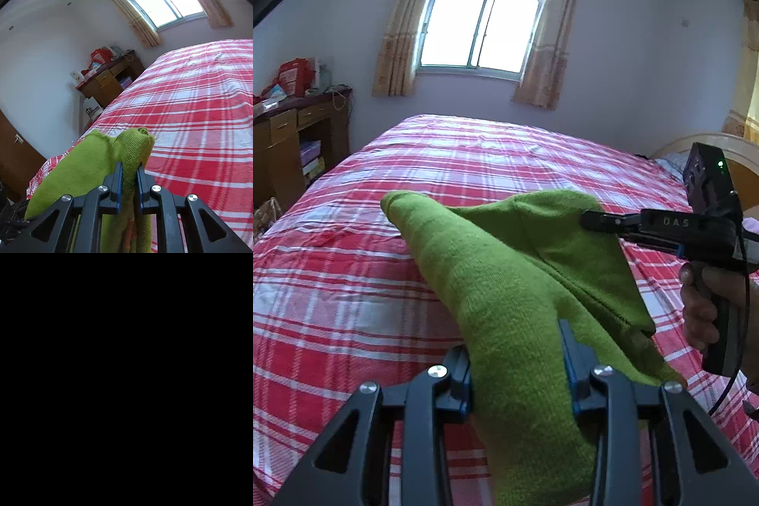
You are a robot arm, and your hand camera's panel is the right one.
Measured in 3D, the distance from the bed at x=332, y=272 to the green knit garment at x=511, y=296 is 22.5 cm.
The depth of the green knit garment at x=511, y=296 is 9.9 cm.
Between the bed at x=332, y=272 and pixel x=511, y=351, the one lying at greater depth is the bed at x=332, y=272.
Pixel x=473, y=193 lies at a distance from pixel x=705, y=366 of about 42.1 cm.
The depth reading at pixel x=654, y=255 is 38.2 cm.
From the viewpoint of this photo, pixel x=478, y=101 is 176.1 cm away.
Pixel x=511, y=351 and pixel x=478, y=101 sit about 217.6 cm from each other.
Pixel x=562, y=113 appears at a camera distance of 186.8 cm.
